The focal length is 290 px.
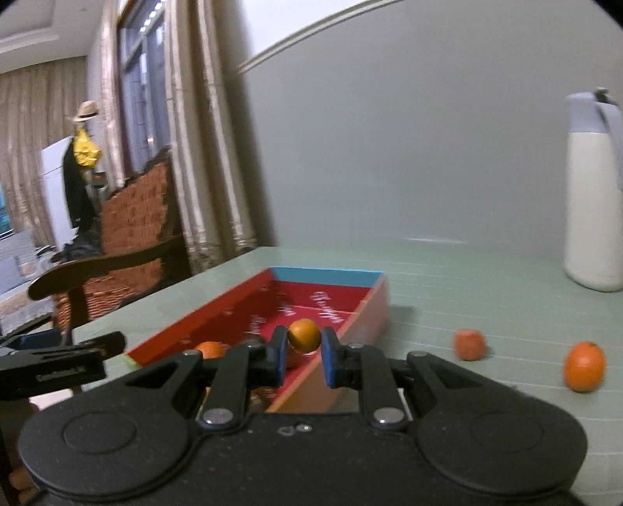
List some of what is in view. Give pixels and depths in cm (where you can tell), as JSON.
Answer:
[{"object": "long open box", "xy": [374, 299], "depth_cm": 28.2}, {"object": "orange", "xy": [584, 366]}, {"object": "cream jug", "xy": [594, 218]}, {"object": "small reddish fruit", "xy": [469, 344], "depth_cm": 22.0}]

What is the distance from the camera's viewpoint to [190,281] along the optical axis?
593 millimetres

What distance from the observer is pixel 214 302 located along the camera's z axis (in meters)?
0.322

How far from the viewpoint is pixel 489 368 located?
209 millimetres

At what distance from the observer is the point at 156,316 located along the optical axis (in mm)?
442

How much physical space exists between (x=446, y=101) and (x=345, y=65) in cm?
24.2

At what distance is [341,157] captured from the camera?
2.016ft

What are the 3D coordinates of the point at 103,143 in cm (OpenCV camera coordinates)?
(-158.2, -95.9, 172.5)

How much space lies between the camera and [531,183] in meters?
0.368

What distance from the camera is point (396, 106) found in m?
0.490

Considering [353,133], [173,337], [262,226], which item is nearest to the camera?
[173,337]

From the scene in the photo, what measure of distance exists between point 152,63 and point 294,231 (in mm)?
1572

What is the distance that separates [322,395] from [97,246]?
233.6 cm

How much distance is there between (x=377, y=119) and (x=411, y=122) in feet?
0.252

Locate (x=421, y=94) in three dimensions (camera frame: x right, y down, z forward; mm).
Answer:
(220, -323, 447)

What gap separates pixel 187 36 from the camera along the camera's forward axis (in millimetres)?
639

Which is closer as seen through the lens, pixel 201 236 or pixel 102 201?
pixel 201 236

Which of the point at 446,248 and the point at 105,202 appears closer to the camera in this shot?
the point at 446,248
